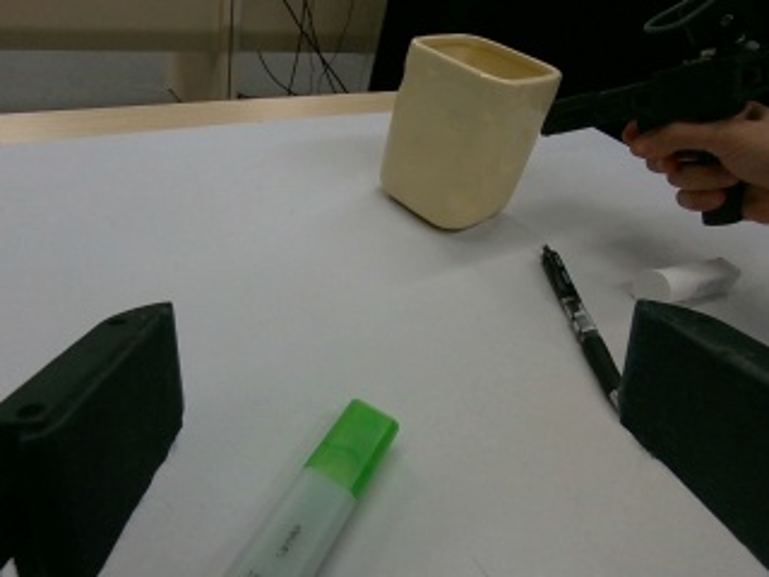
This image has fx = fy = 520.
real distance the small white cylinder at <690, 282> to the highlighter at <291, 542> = 31 cm
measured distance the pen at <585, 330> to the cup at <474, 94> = 15 cm
